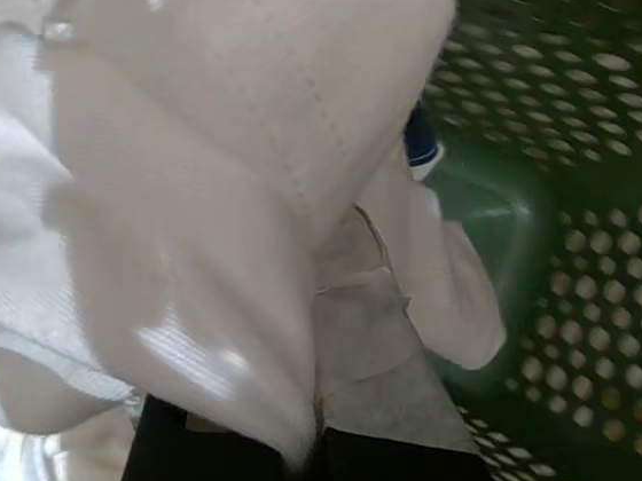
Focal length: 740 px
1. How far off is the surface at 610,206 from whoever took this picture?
Looks like 59.5cm.
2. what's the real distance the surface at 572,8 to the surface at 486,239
Estimated: 27.7cm.
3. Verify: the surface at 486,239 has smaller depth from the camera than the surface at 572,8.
No.
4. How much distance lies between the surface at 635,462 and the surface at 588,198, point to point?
Just about 20.6cm.
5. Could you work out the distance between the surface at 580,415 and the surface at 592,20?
roughly 28.4cm
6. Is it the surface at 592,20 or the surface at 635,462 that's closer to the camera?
Looks like the surface at 592,20.
